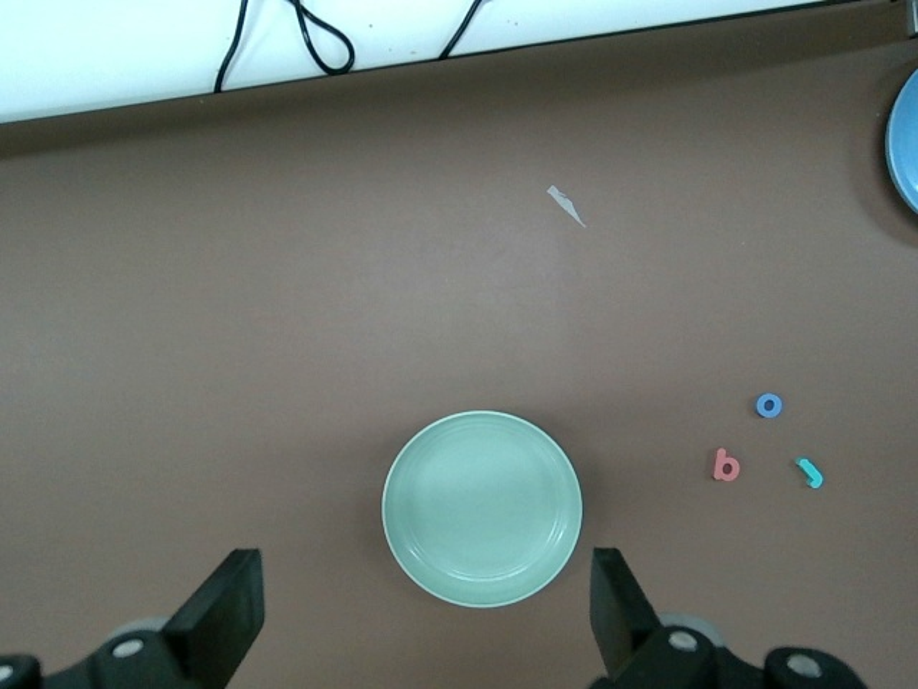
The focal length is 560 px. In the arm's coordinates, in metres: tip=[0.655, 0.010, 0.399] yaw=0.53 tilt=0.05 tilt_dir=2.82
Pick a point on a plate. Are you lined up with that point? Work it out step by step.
Plate: at (482, 505)
Spot straight below the gripper: (467, 391)
Gap right in the image ≈ 0.013 m
Gap up in the image ≈ -0.118 m
Image right, in the arm's axes = (cos(yaw), sin(yaw)) = (cos(0.53), sin(0.53)) = (0.863, 0.506)
Image up, in the arm's axes = (-sin(yaw), cos(yaw)) = (-0.506, 0.863)
Move = gap right × image right + gap up × image up = 0.013 × (0.863, 0.506) + (-0.118) × (-0.506, 0.863) = (0.071, -0.095) m
Target = tip + move = (0.655, 0.010) + (0.071, -0.095) = (0.726, -0.085) m
Distance to move = √(0.071² + (-0.095)²) = 0.119 m
Lined up (within 0.02 m)? 0.119 ≥ 0.02, so no
